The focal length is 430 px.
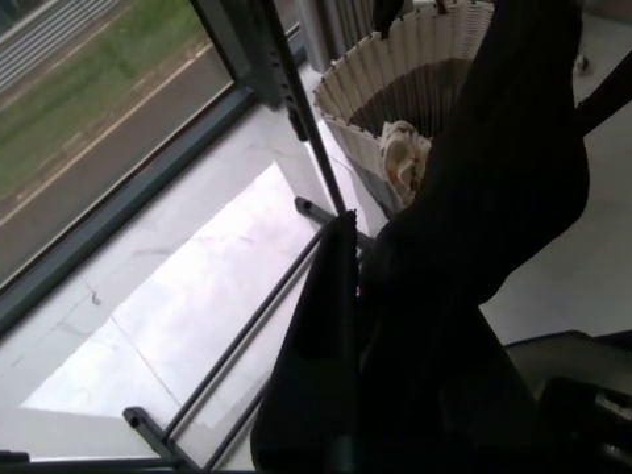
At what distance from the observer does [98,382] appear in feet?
3.898

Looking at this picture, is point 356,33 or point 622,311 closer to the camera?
point 622,311

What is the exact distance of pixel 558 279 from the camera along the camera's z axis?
3.451 feet

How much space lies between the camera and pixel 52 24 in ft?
3.536

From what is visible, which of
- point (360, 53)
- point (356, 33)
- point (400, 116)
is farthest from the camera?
point (356, 33)

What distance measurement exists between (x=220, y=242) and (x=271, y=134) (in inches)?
16.56

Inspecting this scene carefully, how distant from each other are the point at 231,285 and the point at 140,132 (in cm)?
60.0

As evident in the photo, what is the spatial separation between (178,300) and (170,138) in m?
0.575

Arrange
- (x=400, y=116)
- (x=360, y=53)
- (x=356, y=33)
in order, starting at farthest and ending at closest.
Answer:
(x=356, y=33), (x=400, y=116), (x=360, y=53)

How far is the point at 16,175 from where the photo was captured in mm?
1187

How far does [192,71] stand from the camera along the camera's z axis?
1445 mm

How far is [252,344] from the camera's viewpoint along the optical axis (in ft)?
3.756

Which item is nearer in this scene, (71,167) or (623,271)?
(623,271)

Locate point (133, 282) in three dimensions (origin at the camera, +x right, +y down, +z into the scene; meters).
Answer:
(-0.549, 0.137, 1.311)

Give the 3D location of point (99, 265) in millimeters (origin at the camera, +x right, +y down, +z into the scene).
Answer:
(-676, 89, 1364)

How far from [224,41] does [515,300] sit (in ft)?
3.805

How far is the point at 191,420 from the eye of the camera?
1.086 metres

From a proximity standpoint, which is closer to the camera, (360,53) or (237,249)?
(360,53)

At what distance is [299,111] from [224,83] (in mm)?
900

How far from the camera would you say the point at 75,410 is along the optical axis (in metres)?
1.165

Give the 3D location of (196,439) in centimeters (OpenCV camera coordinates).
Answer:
(-29.4, 49.8, 106.3)

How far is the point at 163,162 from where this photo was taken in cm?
144.6

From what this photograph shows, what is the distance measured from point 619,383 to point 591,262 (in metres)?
0.433
